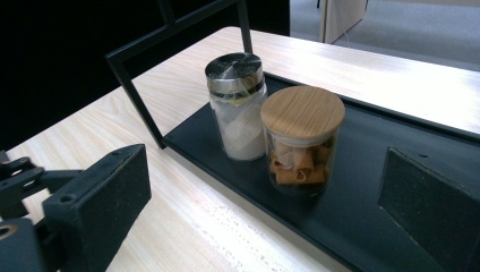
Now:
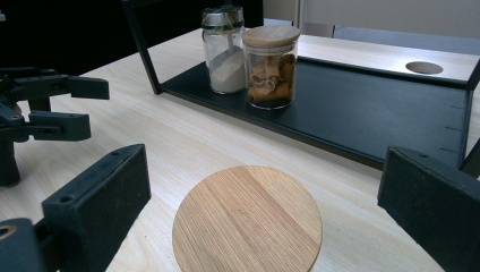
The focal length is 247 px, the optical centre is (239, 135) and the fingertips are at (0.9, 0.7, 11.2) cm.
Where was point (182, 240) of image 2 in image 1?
out of view
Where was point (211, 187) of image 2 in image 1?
out of view
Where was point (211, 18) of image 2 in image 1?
[219, 85]
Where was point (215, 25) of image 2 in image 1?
[225, 93]
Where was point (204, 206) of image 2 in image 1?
out of view
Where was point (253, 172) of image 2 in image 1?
out of view
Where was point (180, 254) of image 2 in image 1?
out of view
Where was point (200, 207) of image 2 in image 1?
out of view
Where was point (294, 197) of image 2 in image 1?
out of view
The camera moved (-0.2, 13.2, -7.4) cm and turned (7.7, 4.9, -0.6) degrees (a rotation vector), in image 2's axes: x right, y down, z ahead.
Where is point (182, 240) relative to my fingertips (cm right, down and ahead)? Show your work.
In image 1: out of view, so can't triangulate
Estimated depth: about 10.9 cm
Right of the camera = (x - centre x) * depth / focal length = (182 - 239) * 10.9 / 247 = -2.5 cm
Down from the camera = (y - centre y) * depth / focal length = (240 - 135) * 10.9 / 247 = 4.6 cm
From the fingertips = (right, down, depth) - fingertips = (-2.5, 4.6, 10.9) - (0.9, 0.7, 11.2) = (-3.4, 3.9, -0.3) cm
Between the fingers? no
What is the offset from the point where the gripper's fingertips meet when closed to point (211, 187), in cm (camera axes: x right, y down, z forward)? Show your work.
In image 1: out of view, so can't triangulate
Estimated depth: about 13.0 cm
Right of the camera = (x - centre x) * depth / focal length = (211 - 239) * 13.0 / 247 = -1.5 cm
Down from the camera = (y - centre y) * depth / focal length = (187 - 135) * 13.0 / 247 = 2.7 cm
From the fingertips = (right, down, depth) - fingertips = (-1.5, 2.7, 13.0) - (0.9, 0.7, 11.2) = (-2.4, 2.0, 1.8) cm
Between the fingers? no
